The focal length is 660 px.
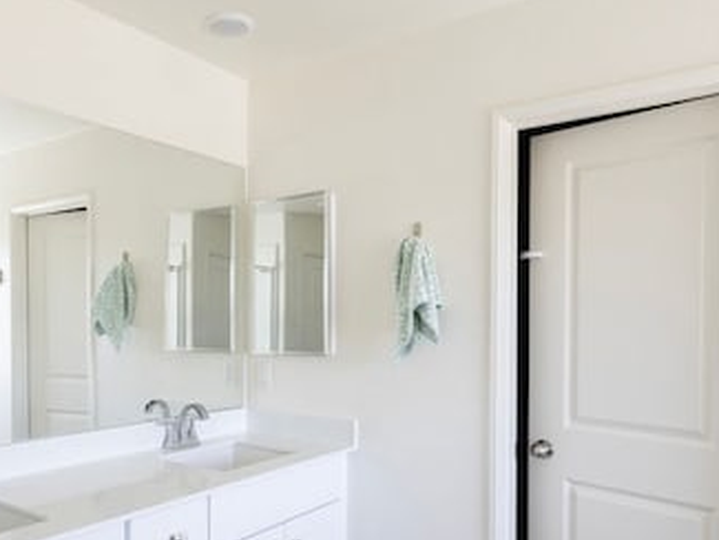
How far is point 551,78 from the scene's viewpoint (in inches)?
85.6

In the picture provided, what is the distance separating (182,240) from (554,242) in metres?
1.33

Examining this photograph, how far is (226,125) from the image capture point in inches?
106

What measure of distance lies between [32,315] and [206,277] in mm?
767

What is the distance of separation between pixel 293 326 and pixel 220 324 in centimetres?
31

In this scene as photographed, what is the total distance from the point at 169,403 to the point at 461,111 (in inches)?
57.3

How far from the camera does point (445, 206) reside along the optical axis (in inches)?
90.7

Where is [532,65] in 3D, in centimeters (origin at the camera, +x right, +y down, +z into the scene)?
(52, -63, 221)

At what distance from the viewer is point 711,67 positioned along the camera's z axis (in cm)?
195

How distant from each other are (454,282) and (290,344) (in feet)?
2.28

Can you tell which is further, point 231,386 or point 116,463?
point 231,386

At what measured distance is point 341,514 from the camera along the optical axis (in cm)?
242

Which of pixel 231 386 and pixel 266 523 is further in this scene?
pixel 231 386

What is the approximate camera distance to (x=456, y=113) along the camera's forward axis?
7.58 ft

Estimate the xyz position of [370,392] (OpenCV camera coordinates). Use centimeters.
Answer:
(3, 46, 242)

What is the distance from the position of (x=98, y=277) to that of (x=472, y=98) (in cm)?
139

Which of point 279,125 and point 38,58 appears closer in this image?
point 38,58

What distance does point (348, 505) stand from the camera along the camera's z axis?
2.45 m

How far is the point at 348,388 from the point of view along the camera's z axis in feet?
8.11

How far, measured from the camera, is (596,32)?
212 cm

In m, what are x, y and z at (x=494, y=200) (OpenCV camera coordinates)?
(0.41, -0.21, 2.20)
